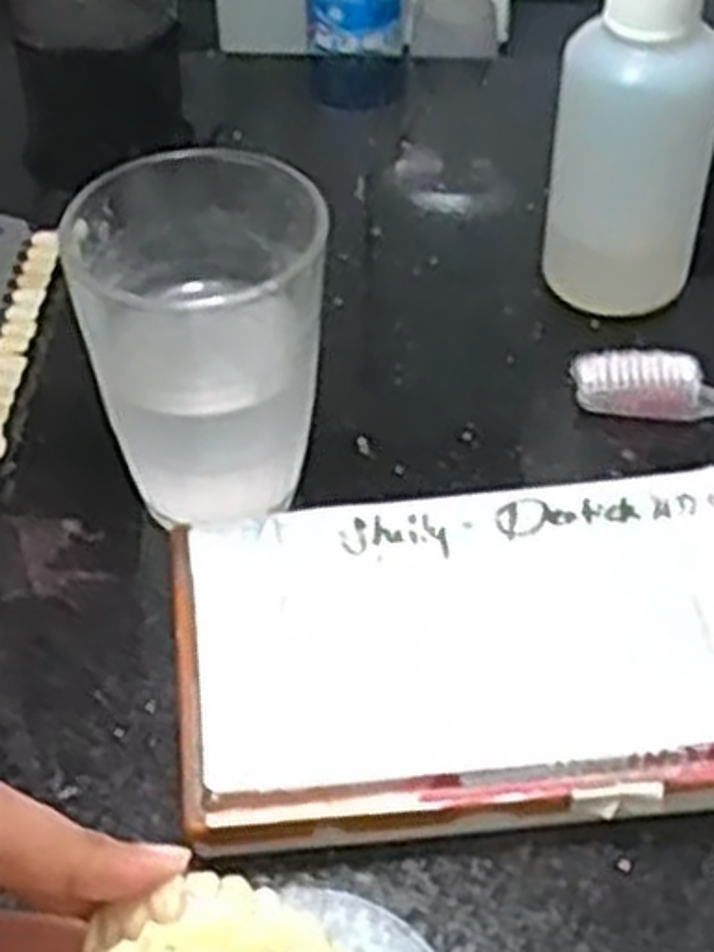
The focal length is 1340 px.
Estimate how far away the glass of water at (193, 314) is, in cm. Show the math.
Edges: (198, 148), (198, 528)
True size: about 10.2 cm
Size in pixels = 528 - 148 = 380 px
Distance = focal length * true size / size in pixels = 1340 * 10.2 / 380 = 36.0 cm
